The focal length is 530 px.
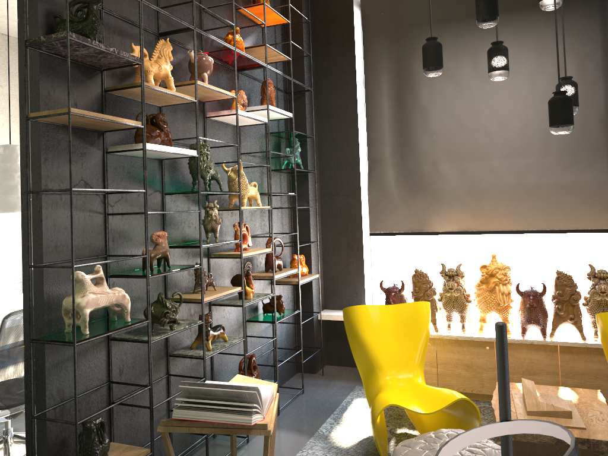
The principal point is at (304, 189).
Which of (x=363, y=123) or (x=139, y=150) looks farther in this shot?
(x=363, y=123)

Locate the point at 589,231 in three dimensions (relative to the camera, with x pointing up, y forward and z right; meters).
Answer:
(-0.35, 4.45, 2.42)

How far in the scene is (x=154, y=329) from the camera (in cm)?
292

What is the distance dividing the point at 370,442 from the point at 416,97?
3028 mm

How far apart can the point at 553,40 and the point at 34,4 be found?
4058 mm

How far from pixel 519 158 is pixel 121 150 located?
3.44 metres

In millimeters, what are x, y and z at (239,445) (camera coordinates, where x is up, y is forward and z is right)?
(-1702, 3496, -429)

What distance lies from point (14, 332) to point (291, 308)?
2965 mm

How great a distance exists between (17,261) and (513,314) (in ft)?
13.4

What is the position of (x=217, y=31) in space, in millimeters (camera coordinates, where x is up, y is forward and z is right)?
(1206, 4004, -663)

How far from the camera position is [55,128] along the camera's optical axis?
2558mm

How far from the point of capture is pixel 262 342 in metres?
4.45

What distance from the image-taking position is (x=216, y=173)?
3.50 m

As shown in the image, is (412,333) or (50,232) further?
(412,333)

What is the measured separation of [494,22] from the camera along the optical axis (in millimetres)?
26508

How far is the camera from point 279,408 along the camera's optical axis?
161 inches

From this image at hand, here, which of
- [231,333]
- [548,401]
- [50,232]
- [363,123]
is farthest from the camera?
[363,123]

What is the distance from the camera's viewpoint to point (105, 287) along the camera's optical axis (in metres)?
2.56

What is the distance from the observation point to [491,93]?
4.77 meters

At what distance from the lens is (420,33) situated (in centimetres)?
499

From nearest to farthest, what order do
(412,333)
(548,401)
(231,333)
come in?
(548,401)
(412,333)
(231,333)

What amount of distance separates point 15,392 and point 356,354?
86.5 inches
